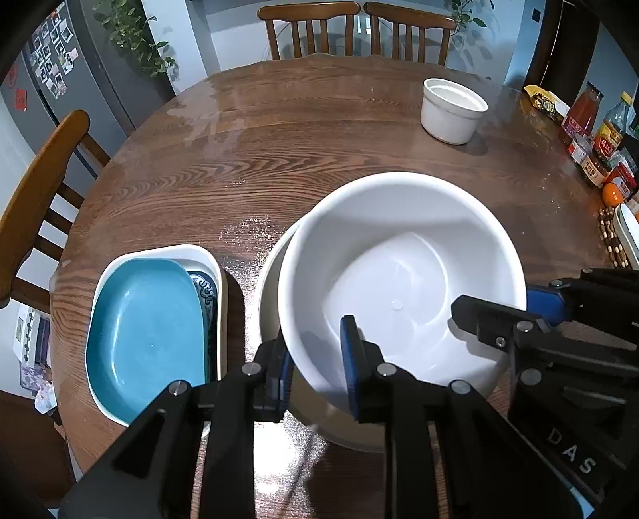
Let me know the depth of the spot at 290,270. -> Roughly 9.8 centimetres.
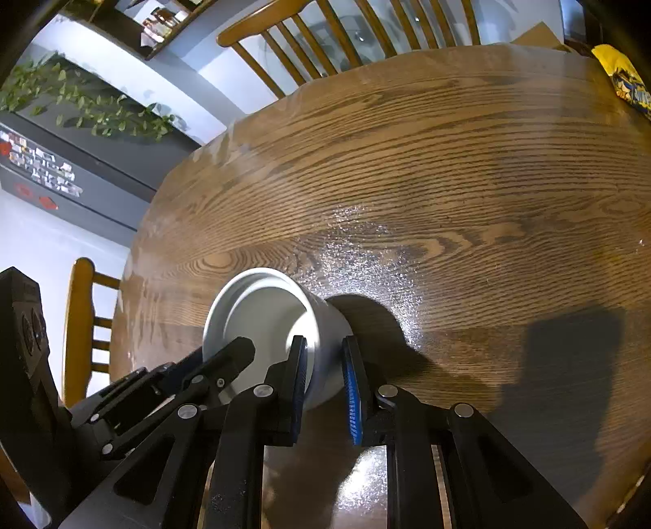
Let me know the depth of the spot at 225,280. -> Roughly 22.2 centimetres.
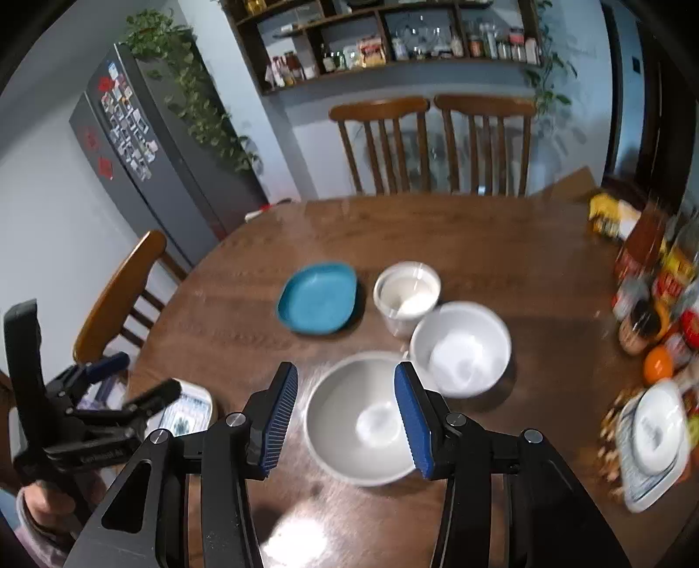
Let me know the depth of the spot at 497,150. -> Roughly 85.3 centimetres.
